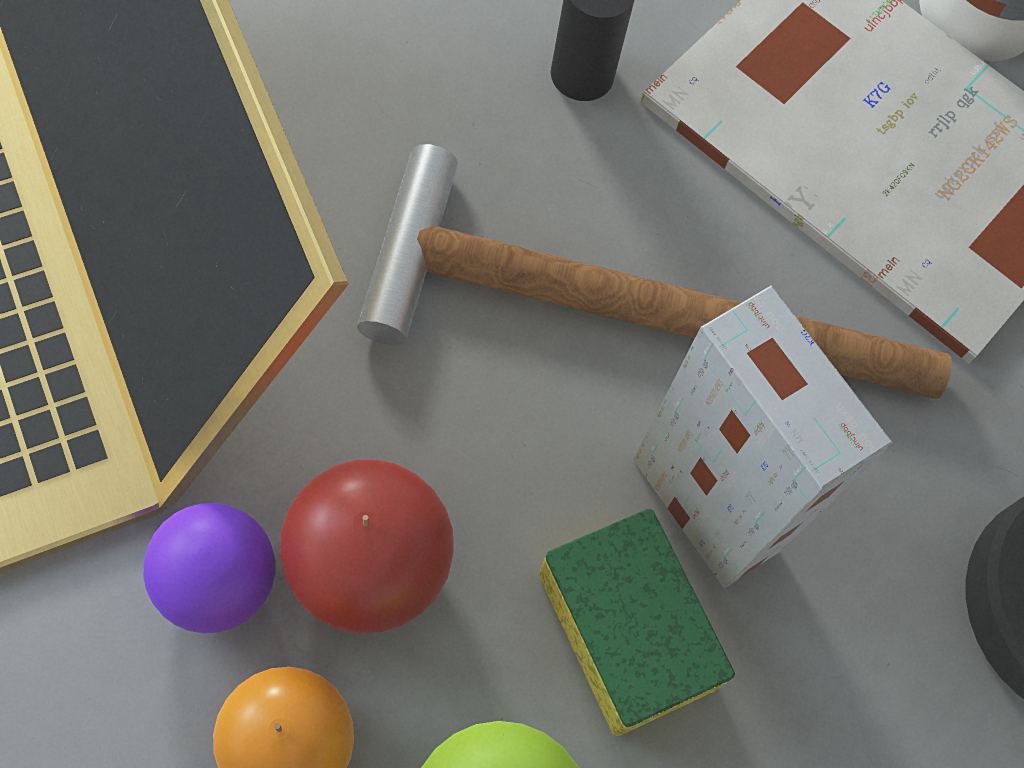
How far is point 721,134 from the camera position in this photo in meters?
0.770

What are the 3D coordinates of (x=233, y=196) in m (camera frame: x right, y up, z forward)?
(-0.118, 0.079, 0.568)

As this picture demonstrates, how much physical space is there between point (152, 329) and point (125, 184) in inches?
2.81

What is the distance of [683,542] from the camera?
68.8 centimetres

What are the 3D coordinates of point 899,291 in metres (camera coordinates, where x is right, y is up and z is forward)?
(0.214, 0.051, 0.741)

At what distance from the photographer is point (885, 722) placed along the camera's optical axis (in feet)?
2.173

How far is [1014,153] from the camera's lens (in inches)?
30.75

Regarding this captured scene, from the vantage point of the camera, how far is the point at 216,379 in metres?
0.599

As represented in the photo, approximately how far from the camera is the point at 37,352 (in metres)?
0.685

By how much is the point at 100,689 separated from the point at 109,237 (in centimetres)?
22.0

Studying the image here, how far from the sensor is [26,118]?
73.4 centimetres

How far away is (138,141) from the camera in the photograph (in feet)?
2.070

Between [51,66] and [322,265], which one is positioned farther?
[51,66]

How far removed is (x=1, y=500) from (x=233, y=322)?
171 mm

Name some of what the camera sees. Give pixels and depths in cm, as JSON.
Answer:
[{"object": "box", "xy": [755, 436], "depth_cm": 55.3}, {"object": "sponge", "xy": [634, 621], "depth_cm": 63.1}]

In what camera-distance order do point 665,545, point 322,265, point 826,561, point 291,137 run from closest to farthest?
1. point 322,265
2. point 665,545
3. point 826,561
4. point 291,137

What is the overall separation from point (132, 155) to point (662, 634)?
0.337 metres

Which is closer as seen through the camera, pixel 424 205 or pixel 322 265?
pixel 322 265
